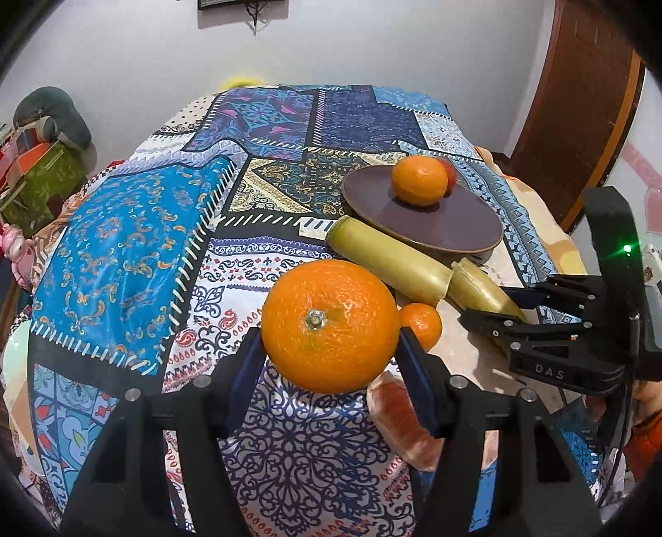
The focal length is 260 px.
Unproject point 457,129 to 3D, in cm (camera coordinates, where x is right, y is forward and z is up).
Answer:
(27.6, 44.8, 30.1)

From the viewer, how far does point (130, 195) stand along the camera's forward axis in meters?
0.218

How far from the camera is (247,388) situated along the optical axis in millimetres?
81

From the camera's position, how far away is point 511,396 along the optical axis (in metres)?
0.061

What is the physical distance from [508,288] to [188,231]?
0.945 ft

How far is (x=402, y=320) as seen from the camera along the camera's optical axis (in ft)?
0.549

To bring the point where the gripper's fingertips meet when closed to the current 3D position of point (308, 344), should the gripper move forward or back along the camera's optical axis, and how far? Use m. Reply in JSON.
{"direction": "back", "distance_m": 0.038}

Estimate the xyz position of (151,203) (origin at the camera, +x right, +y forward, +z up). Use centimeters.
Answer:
(-19.1, 21.4, 6.6)

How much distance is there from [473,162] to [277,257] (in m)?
0.401

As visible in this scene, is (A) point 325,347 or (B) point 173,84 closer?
(A) point 325,347

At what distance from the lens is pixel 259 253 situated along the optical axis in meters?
0.213

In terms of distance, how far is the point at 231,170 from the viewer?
0.274 m

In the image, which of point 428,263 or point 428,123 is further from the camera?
point 428,123

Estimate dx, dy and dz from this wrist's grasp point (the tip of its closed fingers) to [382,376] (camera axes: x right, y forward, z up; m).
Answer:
(0.030, 0.007, -0.030)

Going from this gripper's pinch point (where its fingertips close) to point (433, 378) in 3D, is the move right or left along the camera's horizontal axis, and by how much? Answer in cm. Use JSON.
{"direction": "right", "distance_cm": 3.4}

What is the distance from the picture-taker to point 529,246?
0.258 meters

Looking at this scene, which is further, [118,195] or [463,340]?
[118,195]

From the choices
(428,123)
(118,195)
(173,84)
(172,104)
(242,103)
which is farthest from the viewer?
(172,104)

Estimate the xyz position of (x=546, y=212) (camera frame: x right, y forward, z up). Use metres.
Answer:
(0.376, 0.320, 0.095)

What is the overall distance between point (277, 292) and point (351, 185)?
20.3cm

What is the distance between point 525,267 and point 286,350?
0.952 feet

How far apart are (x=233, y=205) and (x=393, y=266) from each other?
177mm

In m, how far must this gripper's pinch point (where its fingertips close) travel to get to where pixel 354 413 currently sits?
0.060

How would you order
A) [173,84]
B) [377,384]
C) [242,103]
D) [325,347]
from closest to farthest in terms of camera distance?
1. [325,347]
2. [377,384]
3. [242,103]
4. [173,84]

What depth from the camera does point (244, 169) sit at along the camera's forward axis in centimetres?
29.5

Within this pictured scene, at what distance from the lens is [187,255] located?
189 millimetres

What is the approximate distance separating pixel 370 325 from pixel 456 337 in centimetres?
12.3
